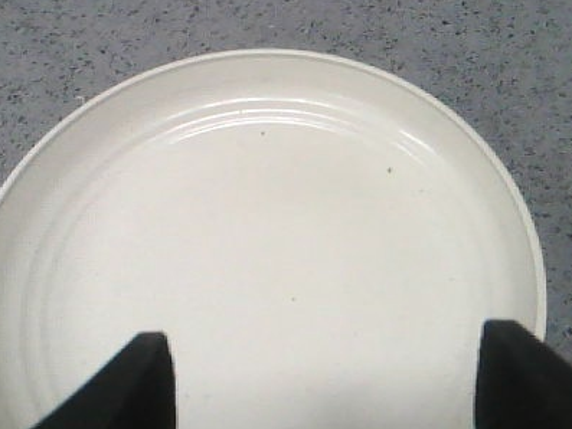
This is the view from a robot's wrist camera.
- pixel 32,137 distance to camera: 32.0 centimeters
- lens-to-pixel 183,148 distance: 29.9 centimeters
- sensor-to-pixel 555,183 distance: 29.3 centimeters
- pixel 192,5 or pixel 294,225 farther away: pixel 192,5
